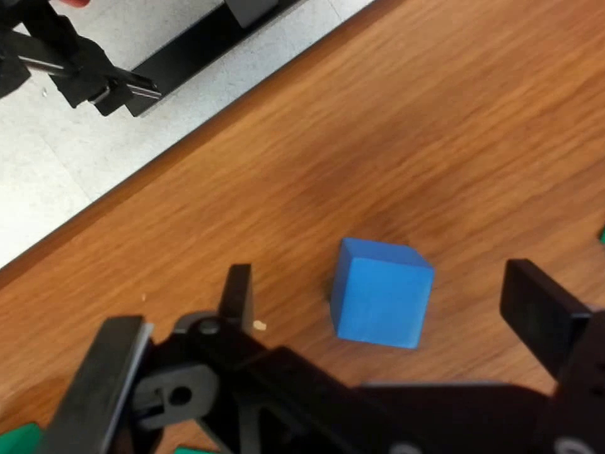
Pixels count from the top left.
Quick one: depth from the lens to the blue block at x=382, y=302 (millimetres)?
163 mm
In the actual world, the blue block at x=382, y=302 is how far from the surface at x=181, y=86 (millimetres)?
847 mm
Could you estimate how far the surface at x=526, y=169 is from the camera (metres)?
0.179 m
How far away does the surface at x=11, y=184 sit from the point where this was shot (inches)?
38.3 in
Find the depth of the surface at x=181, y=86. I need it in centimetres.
90.8 cm
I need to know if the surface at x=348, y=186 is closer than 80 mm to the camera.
no
